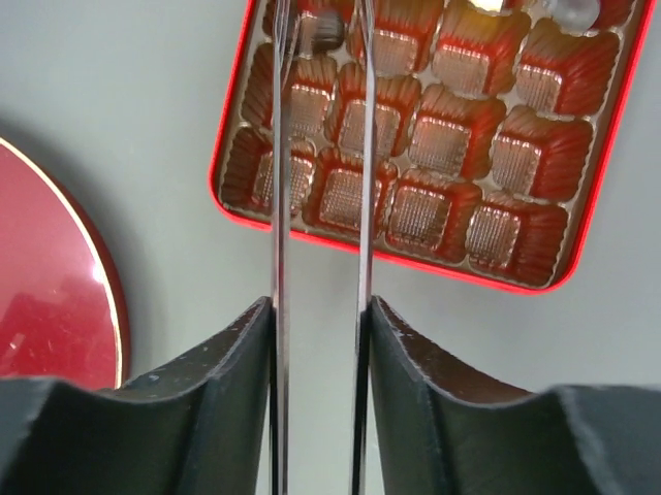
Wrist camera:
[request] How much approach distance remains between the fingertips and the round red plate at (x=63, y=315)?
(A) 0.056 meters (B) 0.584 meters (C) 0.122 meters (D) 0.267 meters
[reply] A
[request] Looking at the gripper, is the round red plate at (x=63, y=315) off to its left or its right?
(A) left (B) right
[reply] A
